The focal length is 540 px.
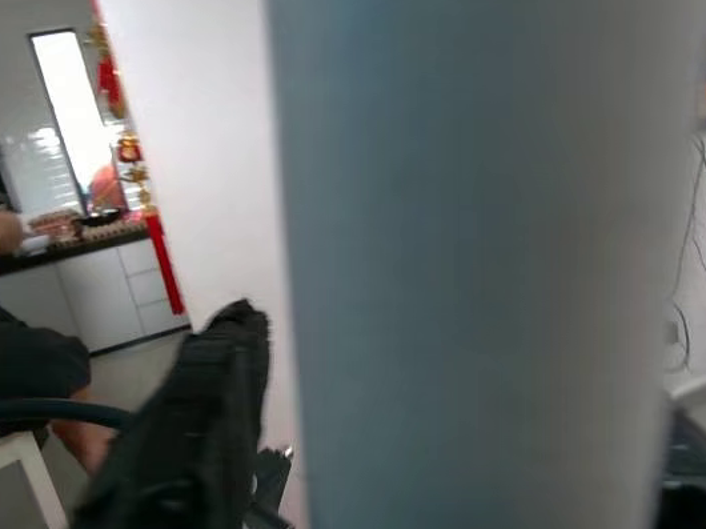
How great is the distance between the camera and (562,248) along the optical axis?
48 millimetres

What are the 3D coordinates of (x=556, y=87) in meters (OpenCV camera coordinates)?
(0.017, -0.014, 0.044)

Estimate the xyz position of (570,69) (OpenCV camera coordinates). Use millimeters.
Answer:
(18, -16, 44)

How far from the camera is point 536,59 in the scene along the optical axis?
0.043 metres

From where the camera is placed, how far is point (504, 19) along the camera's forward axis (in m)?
0.042

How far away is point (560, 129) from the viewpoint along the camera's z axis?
0.045 meters

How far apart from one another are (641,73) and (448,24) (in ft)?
0.062

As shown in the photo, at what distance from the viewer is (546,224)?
0.047m

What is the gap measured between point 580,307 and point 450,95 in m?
0.023

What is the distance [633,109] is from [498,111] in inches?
0.54

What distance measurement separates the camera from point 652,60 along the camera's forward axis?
0.048 metres

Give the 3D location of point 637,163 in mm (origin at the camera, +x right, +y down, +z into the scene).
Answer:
(26, -9, 49)

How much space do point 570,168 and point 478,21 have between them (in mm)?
15

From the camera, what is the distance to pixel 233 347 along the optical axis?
3.18 inches

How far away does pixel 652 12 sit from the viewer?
0.153 ft

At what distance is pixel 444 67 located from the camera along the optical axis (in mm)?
42

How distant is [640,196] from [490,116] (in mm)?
18
